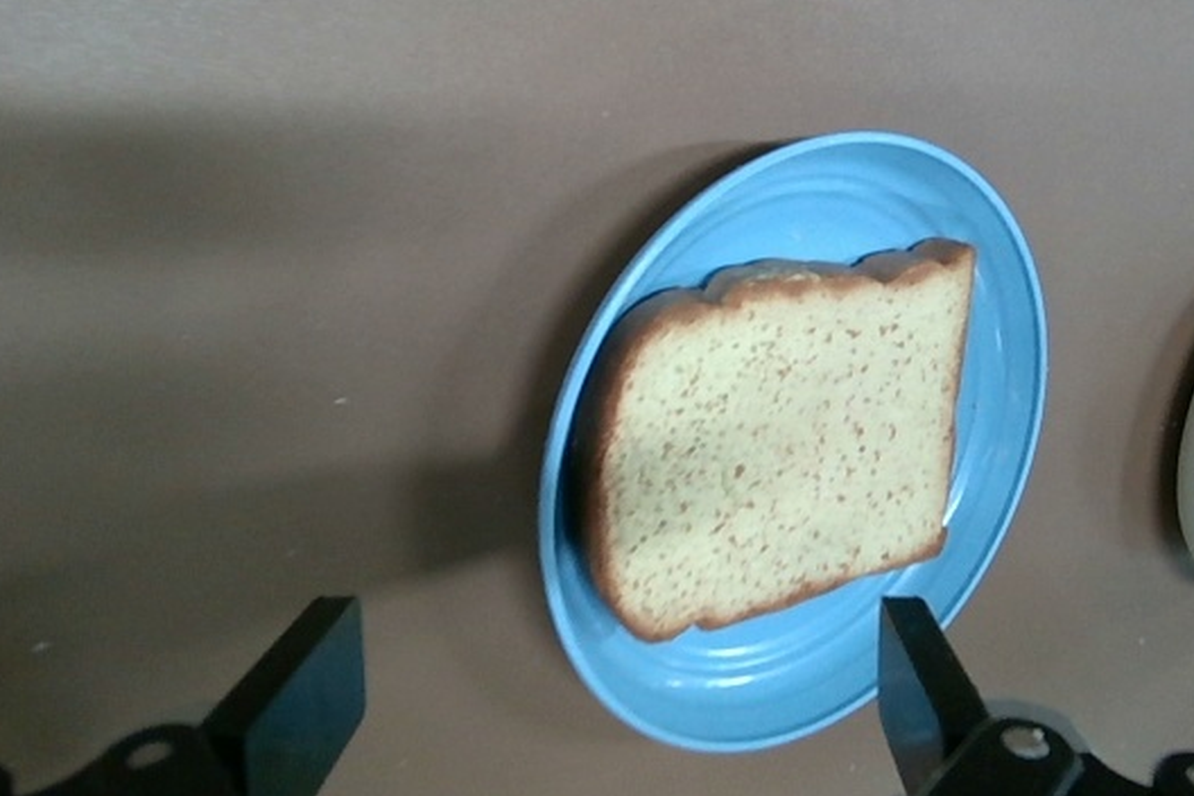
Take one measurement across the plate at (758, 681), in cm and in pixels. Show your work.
Actual size: about 19.7 cm
Edges: (645, 733), (938, 147)
Size in the image = sqrt((938 - 645)^2 + (733 - 147)^2) = 655 px
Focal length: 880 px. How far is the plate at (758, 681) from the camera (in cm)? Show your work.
Distance from the camera = focal length * actual size / size in the image = 880 * 19.7 / 655 = 26.5 cm
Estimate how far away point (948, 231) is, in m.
0.300
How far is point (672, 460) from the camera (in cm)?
24.2
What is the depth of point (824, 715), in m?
0.300
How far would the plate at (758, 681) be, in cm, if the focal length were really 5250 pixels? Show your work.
Distance from the camera = focal length * actual size / size in the image = 5250 * 19.7 / 655 = 157.9 cm
